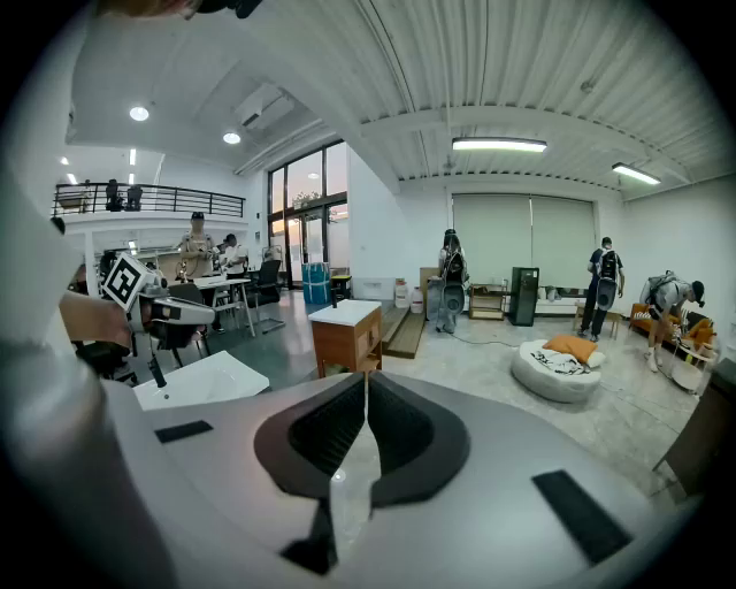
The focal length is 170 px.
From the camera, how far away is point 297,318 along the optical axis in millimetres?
2750

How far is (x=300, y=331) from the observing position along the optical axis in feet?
7.285

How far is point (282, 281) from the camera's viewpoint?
5.777m

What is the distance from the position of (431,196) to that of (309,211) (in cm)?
355.9

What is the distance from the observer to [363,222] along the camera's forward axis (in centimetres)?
398.4

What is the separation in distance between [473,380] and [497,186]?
364.0 cm

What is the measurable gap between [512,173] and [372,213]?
3.178 metres

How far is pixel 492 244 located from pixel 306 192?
5.344 metres

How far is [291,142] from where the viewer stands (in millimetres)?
4239

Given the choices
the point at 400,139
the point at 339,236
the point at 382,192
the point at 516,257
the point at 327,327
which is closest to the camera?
the point at 327,327

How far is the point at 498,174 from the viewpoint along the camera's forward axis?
2.657 metres

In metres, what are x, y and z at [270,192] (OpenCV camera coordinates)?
(-3.730, -3.679, 5.595)

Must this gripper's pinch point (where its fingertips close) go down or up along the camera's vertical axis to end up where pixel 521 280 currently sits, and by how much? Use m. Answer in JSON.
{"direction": "up", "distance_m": 0.220}

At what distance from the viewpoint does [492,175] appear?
2.710 metres

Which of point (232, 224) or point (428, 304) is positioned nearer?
point (428, 304)

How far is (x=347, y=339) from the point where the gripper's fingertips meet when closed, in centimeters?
116.4

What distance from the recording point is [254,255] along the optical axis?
18.989 feet

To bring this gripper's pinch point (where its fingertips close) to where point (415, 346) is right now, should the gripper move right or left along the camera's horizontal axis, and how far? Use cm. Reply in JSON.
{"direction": "right", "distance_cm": 59.5}

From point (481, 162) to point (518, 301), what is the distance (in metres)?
2.605

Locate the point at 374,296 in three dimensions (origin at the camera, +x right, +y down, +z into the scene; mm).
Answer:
(115, 149, 4011)

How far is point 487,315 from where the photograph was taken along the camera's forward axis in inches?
118.73

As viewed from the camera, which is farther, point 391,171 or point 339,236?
point 339,236

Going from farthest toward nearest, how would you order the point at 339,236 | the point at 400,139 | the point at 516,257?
the point at 339,236
the point at 516,257
the point at 400,139

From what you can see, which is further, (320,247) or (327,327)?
(320,247)

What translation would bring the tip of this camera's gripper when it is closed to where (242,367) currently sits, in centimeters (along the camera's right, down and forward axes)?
(-53.8, 28.1, 50.7)

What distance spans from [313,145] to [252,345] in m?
5.839

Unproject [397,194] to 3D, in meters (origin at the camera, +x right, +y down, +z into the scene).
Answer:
(0.628, -2.128, 3.609)
